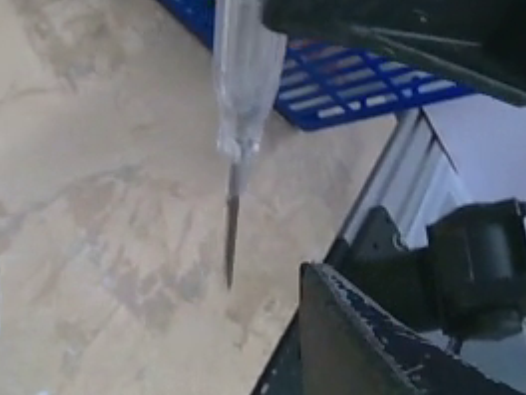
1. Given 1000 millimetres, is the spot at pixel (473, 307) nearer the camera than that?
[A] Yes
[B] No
A
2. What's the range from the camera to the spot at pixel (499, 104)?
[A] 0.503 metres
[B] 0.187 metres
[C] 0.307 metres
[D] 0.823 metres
D
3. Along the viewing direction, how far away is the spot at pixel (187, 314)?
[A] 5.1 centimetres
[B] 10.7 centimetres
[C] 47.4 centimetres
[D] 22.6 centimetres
C
